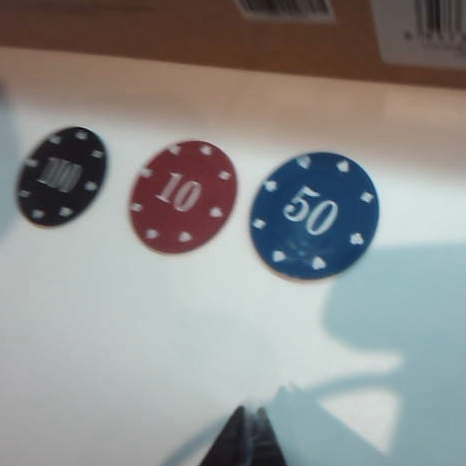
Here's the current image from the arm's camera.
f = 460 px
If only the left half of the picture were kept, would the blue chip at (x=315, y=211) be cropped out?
yes

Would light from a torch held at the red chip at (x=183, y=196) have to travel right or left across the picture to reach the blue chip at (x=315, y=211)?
right

